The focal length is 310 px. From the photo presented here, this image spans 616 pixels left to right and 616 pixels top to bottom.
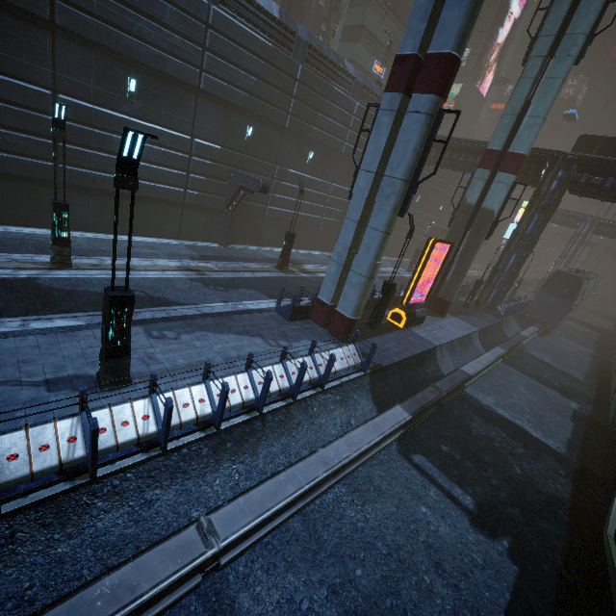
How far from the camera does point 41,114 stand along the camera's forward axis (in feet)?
42.8

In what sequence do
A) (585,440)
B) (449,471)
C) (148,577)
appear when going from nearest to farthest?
(148,577), (449,471), (585,440)

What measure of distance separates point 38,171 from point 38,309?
28.1 feet

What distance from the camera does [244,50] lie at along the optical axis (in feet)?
55.5

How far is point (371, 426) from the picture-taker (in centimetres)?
929

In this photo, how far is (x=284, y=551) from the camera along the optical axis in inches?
246

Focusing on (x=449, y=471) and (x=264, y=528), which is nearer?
(x=264, y=528)

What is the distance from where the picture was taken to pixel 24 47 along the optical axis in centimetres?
1202

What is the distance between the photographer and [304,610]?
5488mm

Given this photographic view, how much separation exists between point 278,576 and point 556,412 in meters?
16.0

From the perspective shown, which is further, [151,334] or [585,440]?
[585,440]

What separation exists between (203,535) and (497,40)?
7800 centimetres

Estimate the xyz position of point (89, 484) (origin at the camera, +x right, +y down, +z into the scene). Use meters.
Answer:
(-3.84, 3.10, 5.40)

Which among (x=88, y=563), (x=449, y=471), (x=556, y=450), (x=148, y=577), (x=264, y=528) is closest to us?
(x=148, y=577)

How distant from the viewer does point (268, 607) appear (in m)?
5.38

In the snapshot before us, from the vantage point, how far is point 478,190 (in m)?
18.4

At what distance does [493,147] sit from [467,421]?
1538 cm

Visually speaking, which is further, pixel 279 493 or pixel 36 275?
pixel 36 275

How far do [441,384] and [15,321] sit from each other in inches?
576

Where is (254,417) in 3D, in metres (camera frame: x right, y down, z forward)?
(-1.36, 2.78, 7.83)

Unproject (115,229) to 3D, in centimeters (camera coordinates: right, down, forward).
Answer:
(-369, -151, 592)

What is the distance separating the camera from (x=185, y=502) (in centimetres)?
630

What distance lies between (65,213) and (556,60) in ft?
77.9
